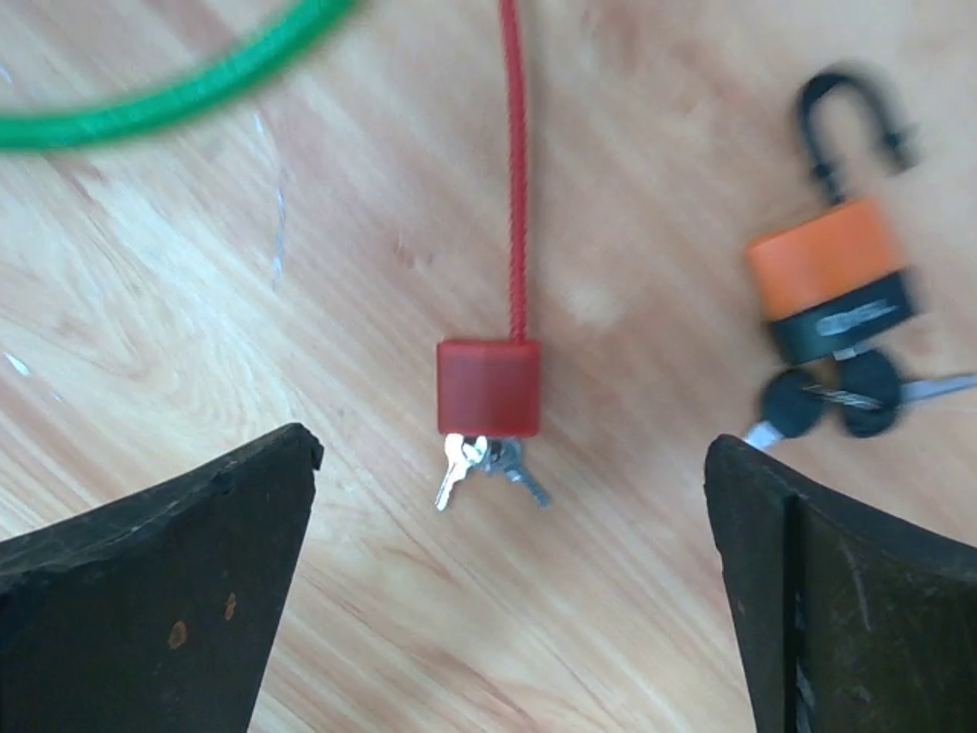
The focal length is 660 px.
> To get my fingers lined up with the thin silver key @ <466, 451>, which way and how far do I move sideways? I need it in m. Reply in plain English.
0.018 m to the left.
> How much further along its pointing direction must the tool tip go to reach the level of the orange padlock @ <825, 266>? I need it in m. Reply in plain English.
Something like 0.073 m.
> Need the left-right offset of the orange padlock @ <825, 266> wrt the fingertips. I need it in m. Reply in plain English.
About 0.097 m to the right, I think.
